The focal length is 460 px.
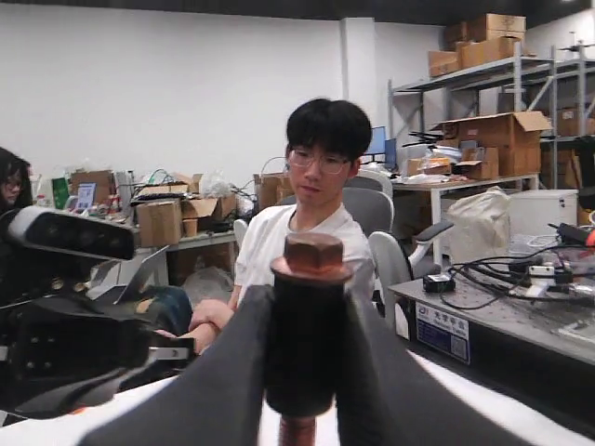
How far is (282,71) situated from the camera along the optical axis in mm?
3862

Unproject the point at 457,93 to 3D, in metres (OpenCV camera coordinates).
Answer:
(1.585, -1.116, 4.644)

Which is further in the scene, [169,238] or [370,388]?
[169,238]

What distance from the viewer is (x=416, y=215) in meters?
3.819

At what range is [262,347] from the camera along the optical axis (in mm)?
91

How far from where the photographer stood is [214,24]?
3593mm

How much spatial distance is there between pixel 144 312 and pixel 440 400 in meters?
1.653

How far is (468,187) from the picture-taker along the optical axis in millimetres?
3792

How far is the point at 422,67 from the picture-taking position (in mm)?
4447

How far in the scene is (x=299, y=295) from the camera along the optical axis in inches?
4.20

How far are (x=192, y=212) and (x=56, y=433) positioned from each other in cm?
186.2

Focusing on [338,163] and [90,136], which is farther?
[90,136]

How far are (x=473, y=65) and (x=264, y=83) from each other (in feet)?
5.909

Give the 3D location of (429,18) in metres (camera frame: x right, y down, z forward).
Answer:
(1.208, -1.761, 4.333)

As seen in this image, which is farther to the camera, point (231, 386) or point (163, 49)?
point (163, 49)

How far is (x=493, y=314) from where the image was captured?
0.673m

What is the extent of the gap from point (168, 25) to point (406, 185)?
2.245 metres

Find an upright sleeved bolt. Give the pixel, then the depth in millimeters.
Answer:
(304, 325), 108 millimeters
